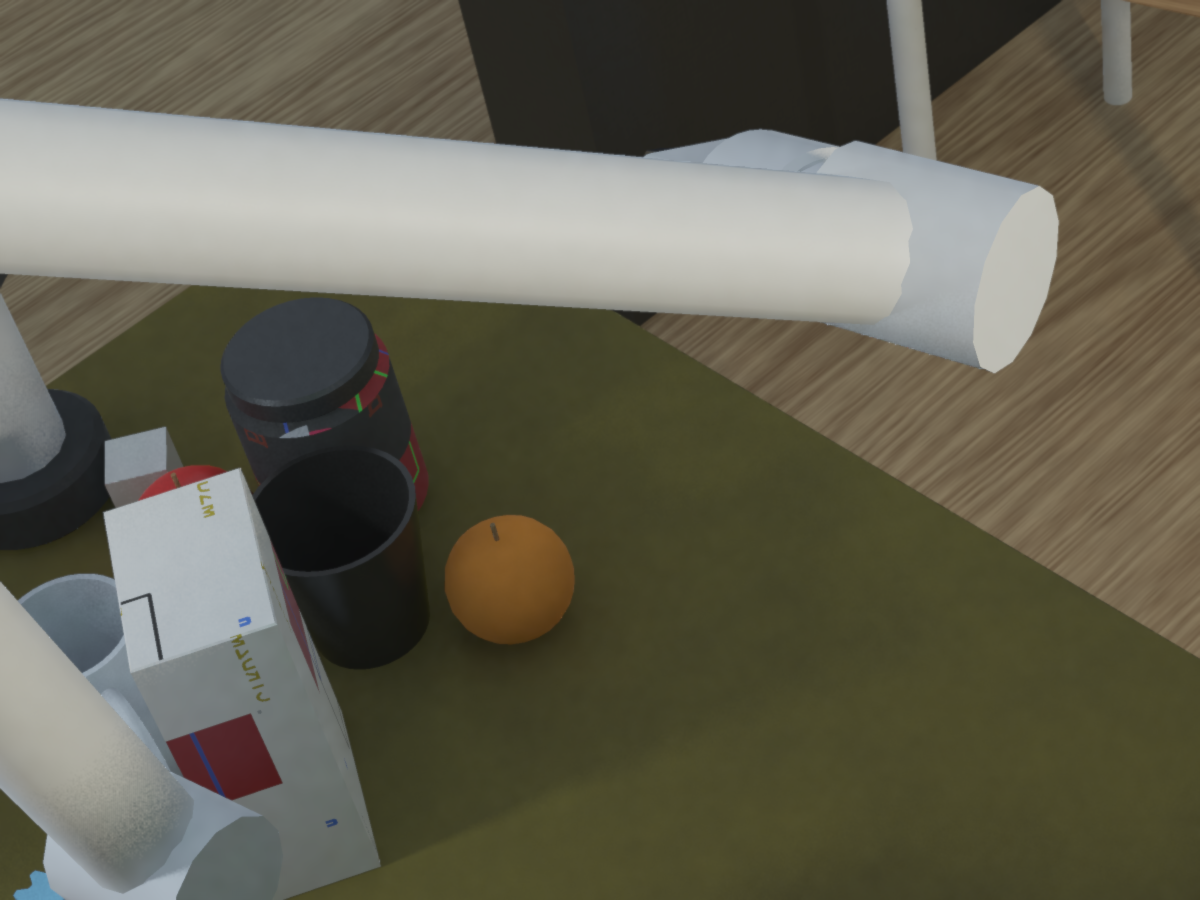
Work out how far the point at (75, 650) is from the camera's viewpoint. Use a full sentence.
The scene depth at the point at (75, 650) is 107.9 centimetres.

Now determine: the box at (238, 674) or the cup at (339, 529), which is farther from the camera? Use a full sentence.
Of the box at (238, 674) and the cup at (339, 529), the more remote from the camera is the cup.

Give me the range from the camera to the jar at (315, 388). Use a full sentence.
In this image, the depth of the jar at (315, 388) is roughly 108.9 centimetres.

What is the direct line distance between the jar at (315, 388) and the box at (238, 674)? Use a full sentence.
The Euclidean distance from the jar at (315, 388) to the box at (238, 674) measures 20.9 centimetres.

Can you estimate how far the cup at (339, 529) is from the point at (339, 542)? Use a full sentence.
The estimated distance from the cup at (339, 529) to the point at (339, 542) is 0.8 centimetres.

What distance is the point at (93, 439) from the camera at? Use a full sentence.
In this image, the depth of the point at (93, 439) is roughly 120.7 centimetres.

